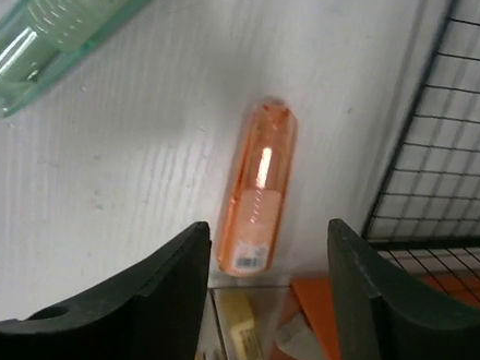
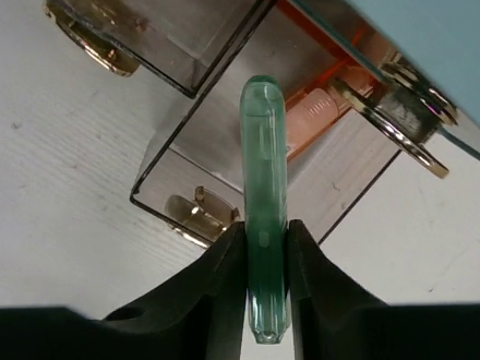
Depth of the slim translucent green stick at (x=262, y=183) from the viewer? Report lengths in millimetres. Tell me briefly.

I'd say 129 millimetres.

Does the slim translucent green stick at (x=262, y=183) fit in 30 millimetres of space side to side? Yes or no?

yes

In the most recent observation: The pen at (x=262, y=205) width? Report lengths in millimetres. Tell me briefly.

13 millimetres

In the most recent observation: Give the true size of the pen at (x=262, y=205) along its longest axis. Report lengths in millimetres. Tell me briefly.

Somewhere around 83 millimetres.

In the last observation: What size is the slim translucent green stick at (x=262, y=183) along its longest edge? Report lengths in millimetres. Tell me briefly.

Roughly 83 millimetres at its longest.

